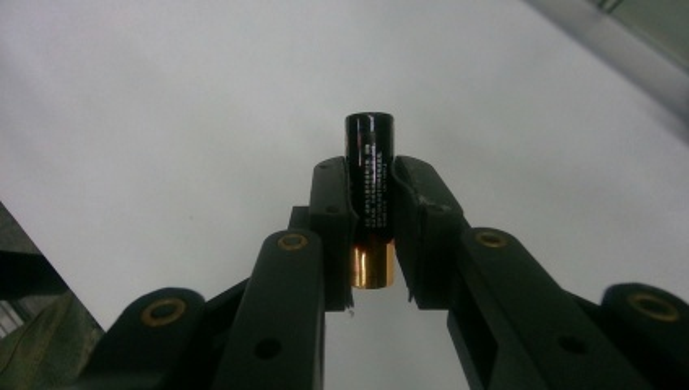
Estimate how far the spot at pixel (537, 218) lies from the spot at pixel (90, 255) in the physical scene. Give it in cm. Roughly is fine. 20 cm
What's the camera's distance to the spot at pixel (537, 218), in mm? 133 mm
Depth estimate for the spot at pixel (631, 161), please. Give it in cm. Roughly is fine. 13 cm
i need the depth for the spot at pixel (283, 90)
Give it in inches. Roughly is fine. 6 in
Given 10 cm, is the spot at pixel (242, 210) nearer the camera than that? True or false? False
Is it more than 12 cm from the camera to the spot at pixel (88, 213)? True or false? True
